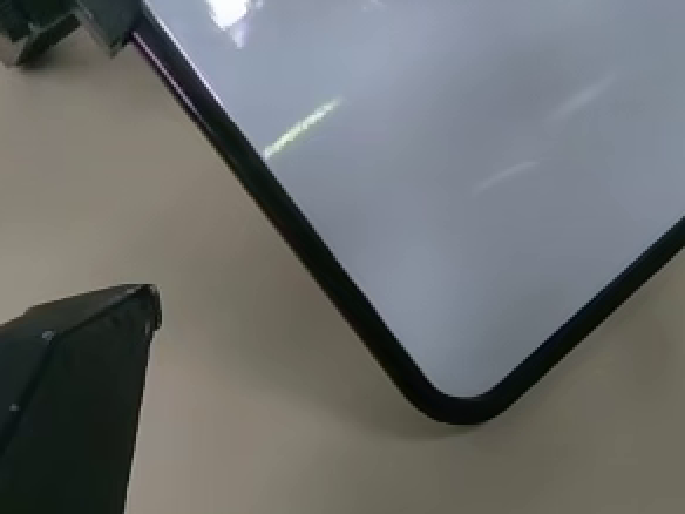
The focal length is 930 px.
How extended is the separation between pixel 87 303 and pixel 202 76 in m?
0.062

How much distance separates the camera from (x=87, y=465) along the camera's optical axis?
0.081m

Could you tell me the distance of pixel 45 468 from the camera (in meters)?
0.072

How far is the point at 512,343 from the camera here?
0.487 ft

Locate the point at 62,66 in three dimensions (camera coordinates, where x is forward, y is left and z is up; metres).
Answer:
(0.199, 0.059, 0.040)

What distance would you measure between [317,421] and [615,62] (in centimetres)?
7.9

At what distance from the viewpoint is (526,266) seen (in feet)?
0.491

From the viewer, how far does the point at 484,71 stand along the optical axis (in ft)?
0.499

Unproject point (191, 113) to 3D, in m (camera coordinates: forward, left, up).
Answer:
(0.145, 0.023, 0.022)

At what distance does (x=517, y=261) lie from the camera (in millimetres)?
149

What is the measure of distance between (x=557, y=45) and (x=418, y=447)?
0.232ft

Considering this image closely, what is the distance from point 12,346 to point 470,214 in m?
0.087

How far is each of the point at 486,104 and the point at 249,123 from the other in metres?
0.039

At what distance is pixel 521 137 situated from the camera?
152 mm

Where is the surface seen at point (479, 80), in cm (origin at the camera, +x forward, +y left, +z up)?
(15.2, -2.3, 2.9)

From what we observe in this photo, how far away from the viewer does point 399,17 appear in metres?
0.151

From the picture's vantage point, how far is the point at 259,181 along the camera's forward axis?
0.144 metres
